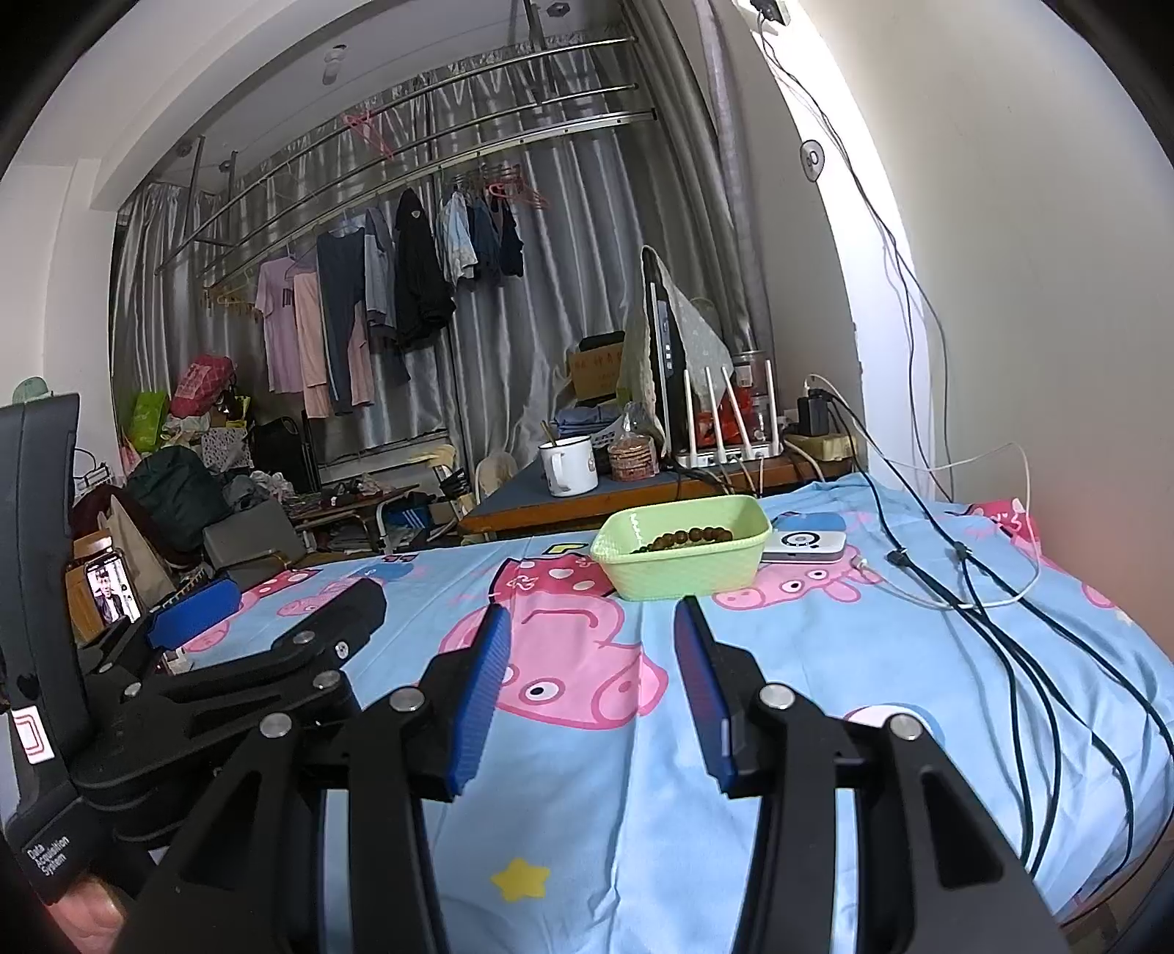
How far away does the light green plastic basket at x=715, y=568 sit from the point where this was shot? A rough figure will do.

38 centimeters

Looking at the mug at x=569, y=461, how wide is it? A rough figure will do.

8 centimeters

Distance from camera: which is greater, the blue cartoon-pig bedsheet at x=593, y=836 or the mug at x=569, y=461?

The mug

